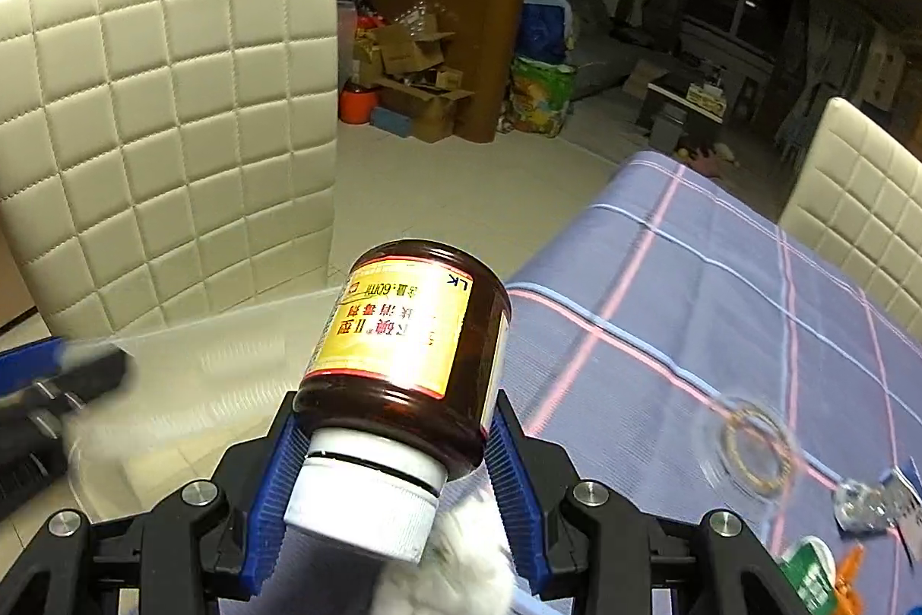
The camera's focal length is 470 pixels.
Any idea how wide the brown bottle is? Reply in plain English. About 4.0 centimetres across.
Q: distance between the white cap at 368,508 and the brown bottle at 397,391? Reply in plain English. I get 2.3 centimetres.
